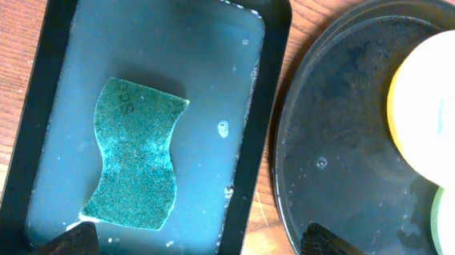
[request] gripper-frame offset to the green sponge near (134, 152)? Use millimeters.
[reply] Left by 56 mm, down by 34 mm, forward by 130 mm
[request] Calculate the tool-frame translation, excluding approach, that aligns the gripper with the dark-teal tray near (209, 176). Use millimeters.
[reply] Right by 10 mm, down by 66 mm
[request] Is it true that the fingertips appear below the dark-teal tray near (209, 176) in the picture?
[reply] Yes
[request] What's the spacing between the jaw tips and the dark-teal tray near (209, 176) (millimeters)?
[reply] ~155 mm
